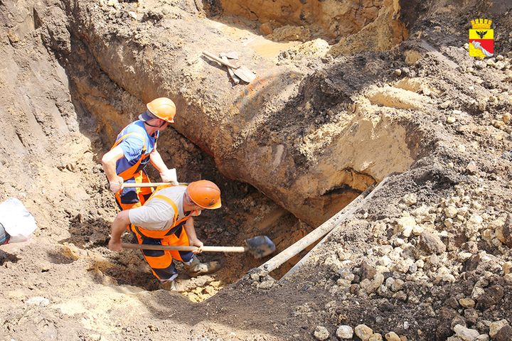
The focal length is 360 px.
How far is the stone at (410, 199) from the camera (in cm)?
267.8
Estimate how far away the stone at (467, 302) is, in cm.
192.0
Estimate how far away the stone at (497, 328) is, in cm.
176.9
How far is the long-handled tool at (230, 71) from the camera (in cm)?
422.5
